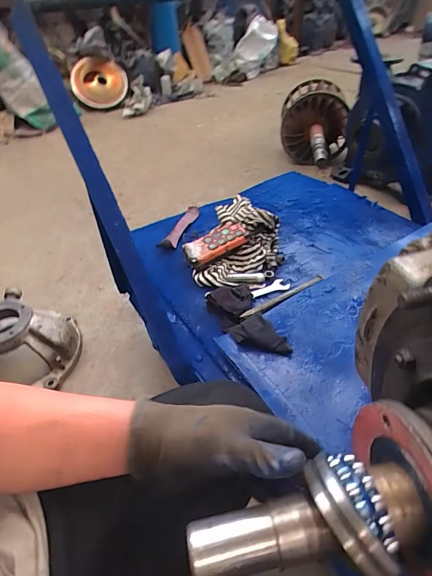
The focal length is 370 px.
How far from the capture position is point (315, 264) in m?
0.926

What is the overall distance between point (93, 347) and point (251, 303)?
1.677ft

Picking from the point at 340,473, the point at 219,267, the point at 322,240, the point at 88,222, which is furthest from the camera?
the point at 88,222

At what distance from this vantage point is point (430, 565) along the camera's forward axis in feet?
0.946

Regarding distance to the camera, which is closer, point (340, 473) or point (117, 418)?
point (340, 473)

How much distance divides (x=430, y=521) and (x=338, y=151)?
1882 mm

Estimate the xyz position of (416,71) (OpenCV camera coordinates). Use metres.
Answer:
(0.796, -0.858, 1.455)

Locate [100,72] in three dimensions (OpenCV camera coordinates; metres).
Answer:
(-0.738, -1.375, 2.337)

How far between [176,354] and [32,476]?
0.386 m

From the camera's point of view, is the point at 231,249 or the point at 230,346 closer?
the point at 230,346

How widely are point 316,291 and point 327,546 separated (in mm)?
577

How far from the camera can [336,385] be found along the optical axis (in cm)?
65.9

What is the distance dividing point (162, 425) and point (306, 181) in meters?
1.085

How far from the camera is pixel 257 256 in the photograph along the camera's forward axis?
903mm

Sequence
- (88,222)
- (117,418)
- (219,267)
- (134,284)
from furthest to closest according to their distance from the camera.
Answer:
1. (88,222)
2. (219,267)
3. (134,284)
4. (117,418)

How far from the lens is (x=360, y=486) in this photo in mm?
277

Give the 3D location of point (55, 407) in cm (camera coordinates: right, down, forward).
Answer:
(-15.8, 11.8, 36.2)

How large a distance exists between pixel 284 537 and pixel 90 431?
187 mm

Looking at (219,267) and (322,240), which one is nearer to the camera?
(219,267)

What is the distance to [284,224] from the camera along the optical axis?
3.454 feet

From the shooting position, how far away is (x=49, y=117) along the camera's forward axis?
224.1 centimetres

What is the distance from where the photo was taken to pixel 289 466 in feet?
0.919

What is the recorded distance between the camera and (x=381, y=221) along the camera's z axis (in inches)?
41.07
